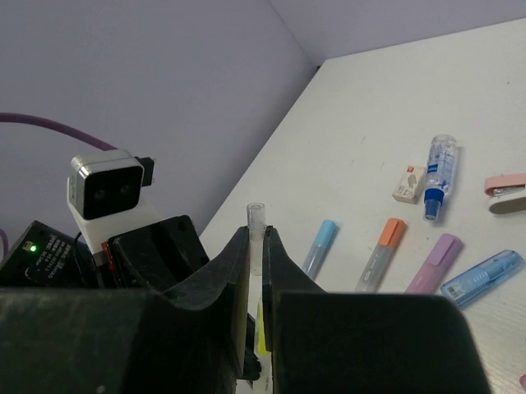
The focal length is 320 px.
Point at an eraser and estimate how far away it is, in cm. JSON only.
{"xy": [409, 188], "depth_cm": 44.9}
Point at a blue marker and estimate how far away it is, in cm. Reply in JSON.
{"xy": [322, 242], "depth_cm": 49.6}
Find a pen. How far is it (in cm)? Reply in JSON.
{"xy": [488, 274], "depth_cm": 32.9}
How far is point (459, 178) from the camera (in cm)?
42.6
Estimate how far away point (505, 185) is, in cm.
36.0
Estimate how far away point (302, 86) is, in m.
0.93
